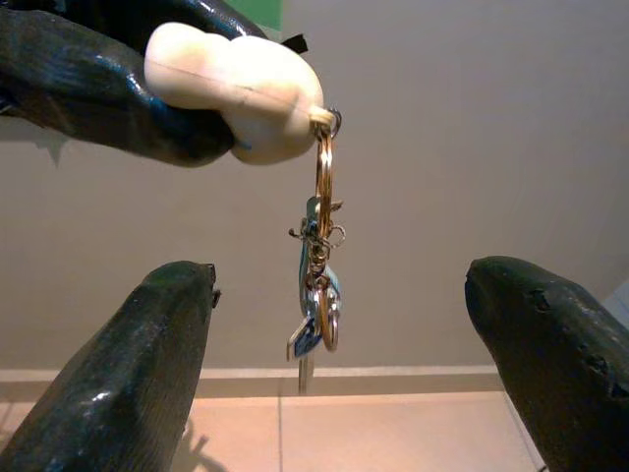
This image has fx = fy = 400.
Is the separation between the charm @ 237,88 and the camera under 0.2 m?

yes

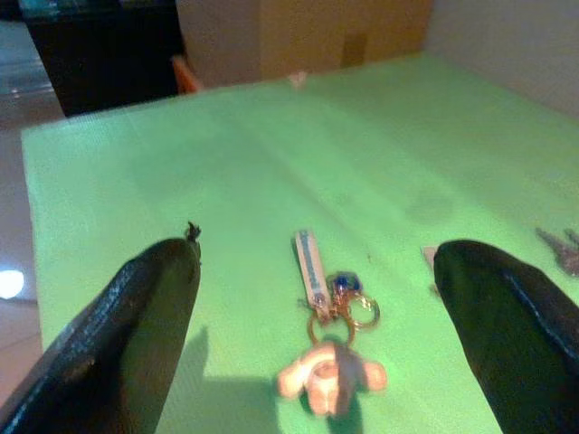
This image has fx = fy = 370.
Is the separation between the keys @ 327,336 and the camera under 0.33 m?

yes

